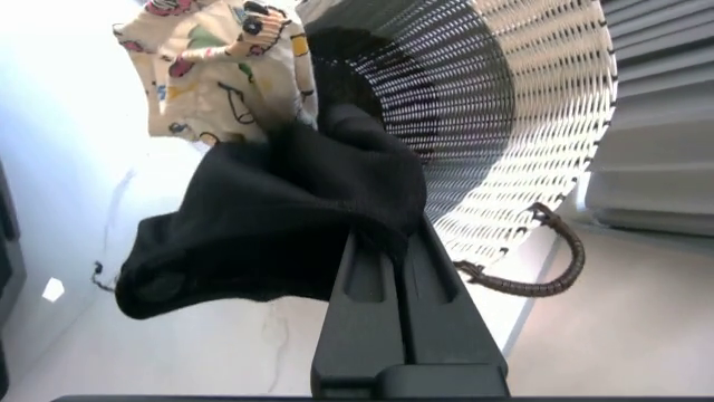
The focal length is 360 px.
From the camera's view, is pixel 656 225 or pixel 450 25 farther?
pixel 656 225

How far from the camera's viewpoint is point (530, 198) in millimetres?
457

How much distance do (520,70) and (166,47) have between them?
0.537 metres

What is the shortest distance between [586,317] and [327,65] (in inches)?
38.71

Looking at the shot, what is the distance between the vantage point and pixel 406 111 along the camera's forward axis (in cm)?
74.3

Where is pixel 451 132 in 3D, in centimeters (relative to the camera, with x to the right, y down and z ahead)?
(17.7, -13.2, 68.6)

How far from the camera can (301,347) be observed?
2.538ft

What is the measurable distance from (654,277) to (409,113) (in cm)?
84.2

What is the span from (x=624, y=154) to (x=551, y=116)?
25.39 inches

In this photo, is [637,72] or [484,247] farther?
[637,72]

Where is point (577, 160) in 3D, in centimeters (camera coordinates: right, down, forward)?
(28.4, -5.4, 46.7)

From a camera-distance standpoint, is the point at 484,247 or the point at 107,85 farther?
the point at 107,85

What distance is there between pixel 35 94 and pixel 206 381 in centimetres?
55.7

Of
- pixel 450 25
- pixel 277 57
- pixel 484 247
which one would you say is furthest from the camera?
pixel 450 25

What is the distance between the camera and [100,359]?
0.592 m

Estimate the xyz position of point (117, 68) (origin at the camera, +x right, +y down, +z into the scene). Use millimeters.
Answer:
(-390, -216, 577)

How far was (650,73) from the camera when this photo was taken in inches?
30.29

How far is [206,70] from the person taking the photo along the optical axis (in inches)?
7.90

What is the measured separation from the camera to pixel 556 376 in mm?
990

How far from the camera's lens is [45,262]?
0.548 m

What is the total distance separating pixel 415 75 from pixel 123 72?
1.650 ft

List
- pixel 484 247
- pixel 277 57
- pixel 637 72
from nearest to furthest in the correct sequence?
pixel 277 57 → pixel 484 247 → pixel 637 72

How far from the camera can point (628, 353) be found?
3.013ft
